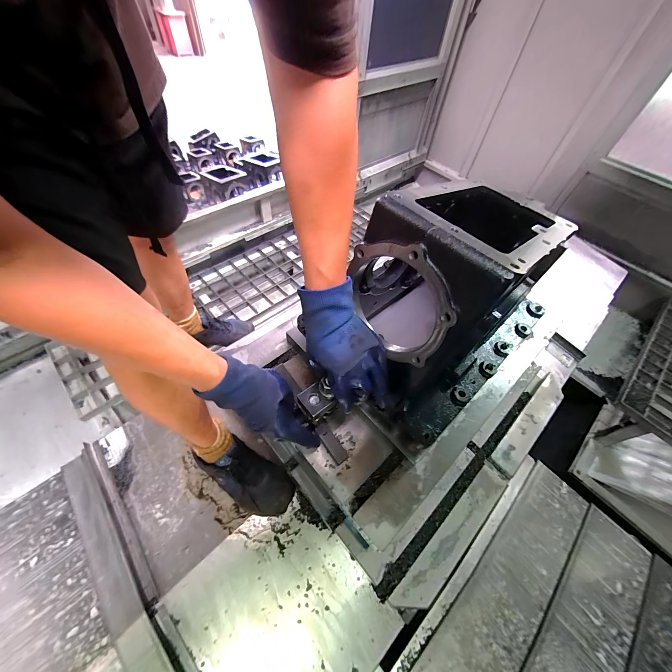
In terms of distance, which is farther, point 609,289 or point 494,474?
point 609,289

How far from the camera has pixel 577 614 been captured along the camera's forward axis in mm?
754

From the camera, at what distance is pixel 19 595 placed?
1.720 ft

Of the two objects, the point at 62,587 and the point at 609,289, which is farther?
the point at 609,289

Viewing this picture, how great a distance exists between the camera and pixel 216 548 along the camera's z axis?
57.1cm

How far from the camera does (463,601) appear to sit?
76.9 centimetres

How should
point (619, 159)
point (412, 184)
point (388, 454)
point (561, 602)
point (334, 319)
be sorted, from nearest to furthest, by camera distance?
point (334, 319)
point (388, 454)
point (561, 602)
point (619, 159)
point (412, 184)

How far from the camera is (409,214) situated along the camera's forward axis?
11.72 inches

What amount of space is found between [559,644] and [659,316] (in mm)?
1189

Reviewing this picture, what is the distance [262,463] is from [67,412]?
84.3cm

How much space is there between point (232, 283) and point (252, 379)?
0.913 meters

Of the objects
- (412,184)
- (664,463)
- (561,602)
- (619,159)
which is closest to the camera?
(561,602)

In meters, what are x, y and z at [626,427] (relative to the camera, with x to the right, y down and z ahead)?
(1.040, 0.326, 1.028)

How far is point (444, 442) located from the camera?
1.493 feet

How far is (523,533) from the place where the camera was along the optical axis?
864 millimetres

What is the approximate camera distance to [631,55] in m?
1.062

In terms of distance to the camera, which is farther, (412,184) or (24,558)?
(412,184)

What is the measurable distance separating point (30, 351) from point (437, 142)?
2.119 metres

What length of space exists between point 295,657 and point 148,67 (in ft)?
3.152

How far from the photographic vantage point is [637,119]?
3.783 feet

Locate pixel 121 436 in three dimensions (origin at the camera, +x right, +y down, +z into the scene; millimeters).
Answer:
(-523, 246, 699)

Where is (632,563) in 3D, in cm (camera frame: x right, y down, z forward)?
(85.8, 65.8, 83.0)

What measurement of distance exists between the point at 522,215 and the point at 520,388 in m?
0.422
